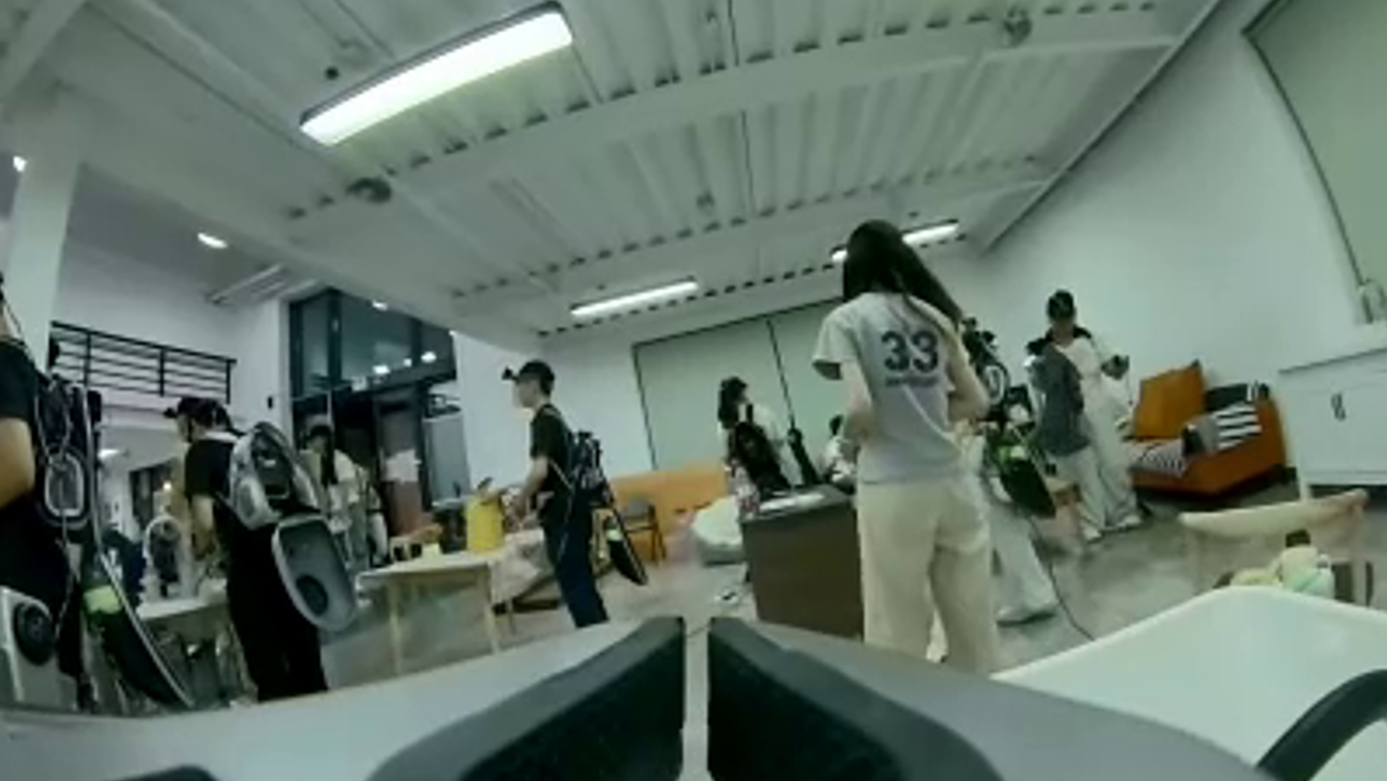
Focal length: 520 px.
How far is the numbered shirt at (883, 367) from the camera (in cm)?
129.7
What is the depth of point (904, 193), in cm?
430.0
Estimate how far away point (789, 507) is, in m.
2.14
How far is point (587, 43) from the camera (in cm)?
221.3
